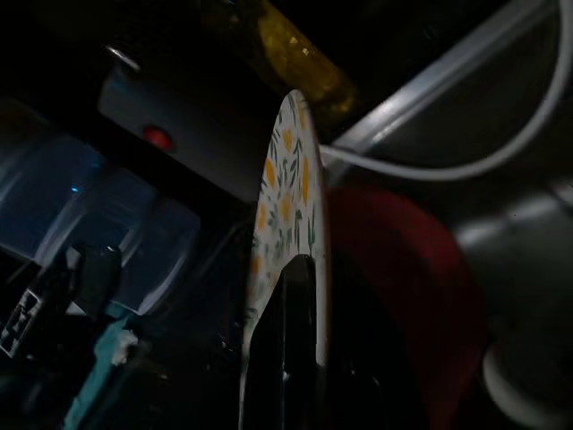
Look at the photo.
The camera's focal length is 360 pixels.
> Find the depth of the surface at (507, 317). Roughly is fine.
32 centimetres
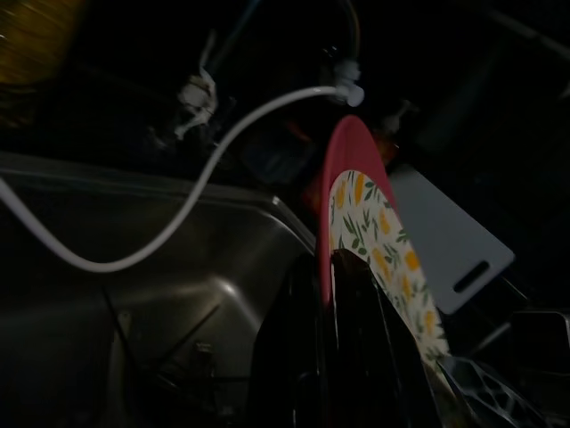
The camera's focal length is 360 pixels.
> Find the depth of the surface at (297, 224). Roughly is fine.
66 centimetres
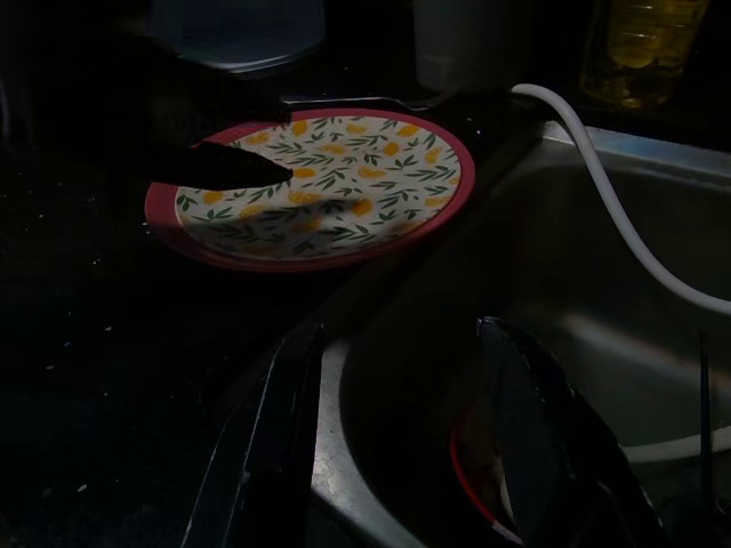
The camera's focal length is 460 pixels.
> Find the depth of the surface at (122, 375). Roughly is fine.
21 centimetres
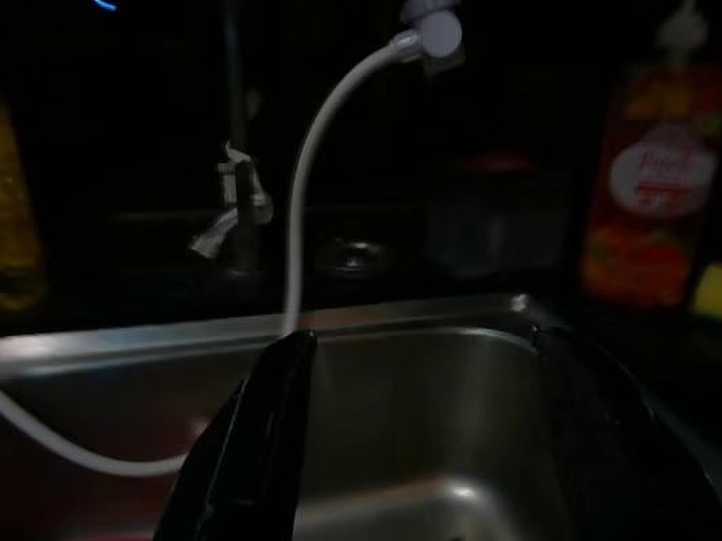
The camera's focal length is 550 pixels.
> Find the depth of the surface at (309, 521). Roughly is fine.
48 centimetres
